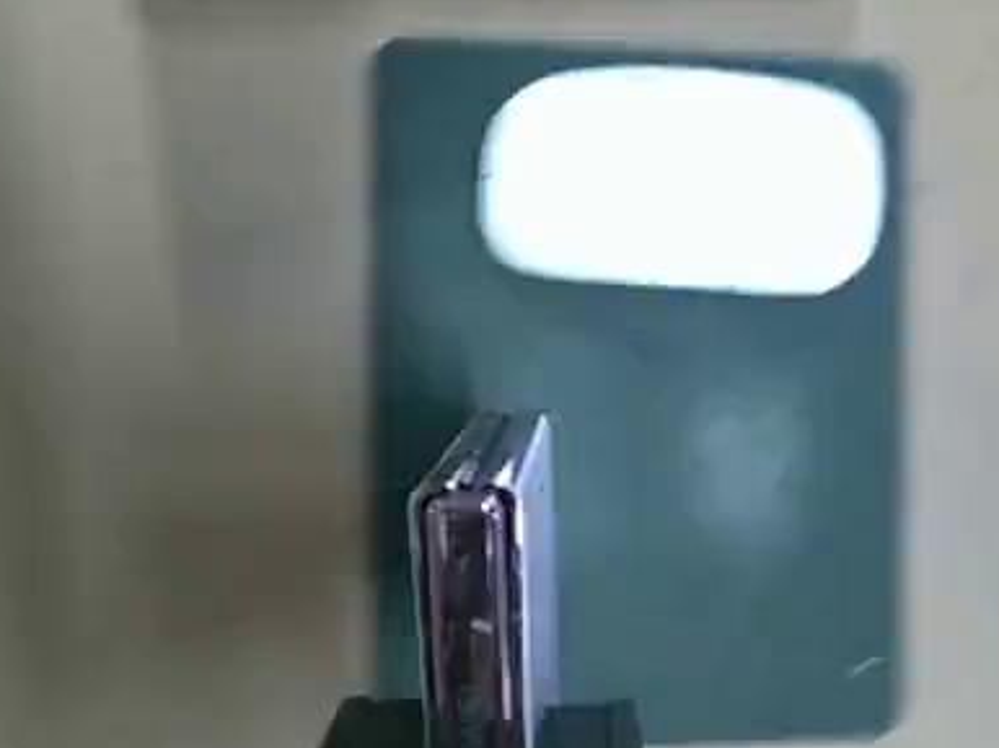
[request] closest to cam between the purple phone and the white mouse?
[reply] purple phone
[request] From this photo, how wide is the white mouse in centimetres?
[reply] 6.2
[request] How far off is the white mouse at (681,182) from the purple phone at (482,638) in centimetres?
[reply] 19.1
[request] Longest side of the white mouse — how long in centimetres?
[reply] 11.8
